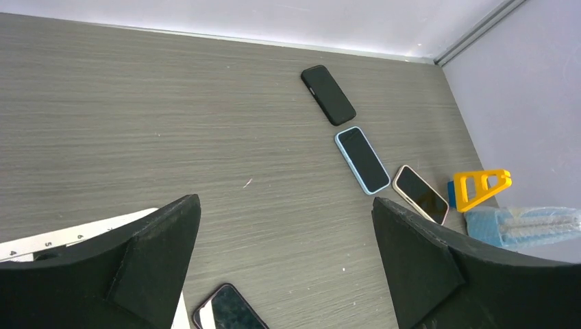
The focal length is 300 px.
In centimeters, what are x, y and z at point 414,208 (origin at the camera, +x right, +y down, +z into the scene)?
(28.1, 9.8, 66.7)

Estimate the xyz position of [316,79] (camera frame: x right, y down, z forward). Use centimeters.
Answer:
(6.0, -20.1, 68.9)

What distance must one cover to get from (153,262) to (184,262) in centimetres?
3.1

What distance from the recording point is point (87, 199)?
441mm

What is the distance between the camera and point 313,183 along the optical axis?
0.598 metres

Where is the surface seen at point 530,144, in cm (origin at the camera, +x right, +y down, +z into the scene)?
(61.4, -5.2, 74.8)

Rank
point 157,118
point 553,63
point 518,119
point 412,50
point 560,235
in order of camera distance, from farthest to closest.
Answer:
point 412,50 > point 518,119 > point 553,63 > point 560,235 > point 157,118

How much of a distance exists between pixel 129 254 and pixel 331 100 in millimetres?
637

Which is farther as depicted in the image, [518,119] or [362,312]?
[518,119]

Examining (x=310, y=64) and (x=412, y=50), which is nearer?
(x=310, y=64)

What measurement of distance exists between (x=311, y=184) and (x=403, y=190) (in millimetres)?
226

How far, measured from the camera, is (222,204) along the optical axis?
20.25 inches

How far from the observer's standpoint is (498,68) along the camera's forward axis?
0.801m

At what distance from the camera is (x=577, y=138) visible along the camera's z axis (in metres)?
0.665

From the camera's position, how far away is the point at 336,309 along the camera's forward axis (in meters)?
0.523

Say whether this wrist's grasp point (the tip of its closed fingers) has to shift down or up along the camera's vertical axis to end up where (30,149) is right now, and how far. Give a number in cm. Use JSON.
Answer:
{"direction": "up", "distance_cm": 4.3}

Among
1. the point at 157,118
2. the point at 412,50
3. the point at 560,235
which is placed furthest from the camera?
the point at 412,50

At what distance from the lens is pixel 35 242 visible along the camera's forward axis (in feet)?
1.310

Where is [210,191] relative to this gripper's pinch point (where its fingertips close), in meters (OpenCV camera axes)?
(-0.136, 0.027, 0.365)

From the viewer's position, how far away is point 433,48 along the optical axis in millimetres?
888

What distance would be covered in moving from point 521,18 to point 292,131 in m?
0.666

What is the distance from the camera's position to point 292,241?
539 millimetres

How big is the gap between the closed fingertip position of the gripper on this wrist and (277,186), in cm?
41.8

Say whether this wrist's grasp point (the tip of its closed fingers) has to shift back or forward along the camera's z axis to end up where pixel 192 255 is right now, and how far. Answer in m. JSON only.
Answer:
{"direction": "forward", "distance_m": 0.319}

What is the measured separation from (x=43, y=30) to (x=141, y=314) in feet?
2.068

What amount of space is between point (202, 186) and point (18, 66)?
1.143 ft

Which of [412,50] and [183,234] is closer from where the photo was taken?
[183,234]
